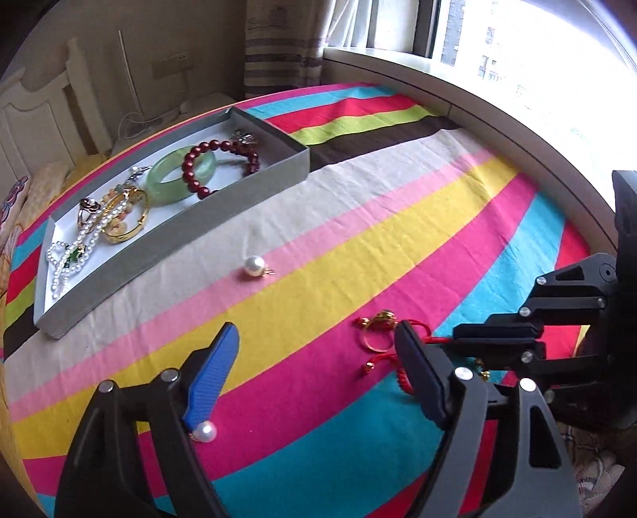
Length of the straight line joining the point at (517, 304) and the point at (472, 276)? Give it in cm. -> Around 5.1 centimetres, point to point.
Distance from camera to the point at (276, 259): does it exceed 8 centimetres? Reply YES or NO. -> YES
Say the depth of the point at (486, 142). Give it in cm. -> Estimated at 31.3 centimetres.
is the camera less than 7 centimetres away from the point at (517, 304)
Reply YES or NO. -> NO
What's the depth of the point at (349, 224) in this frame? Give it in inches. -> Maybe 7.4 inches.
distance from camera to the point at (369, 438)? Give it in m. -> The point at (369, 438) sits about 0.107 metres away.
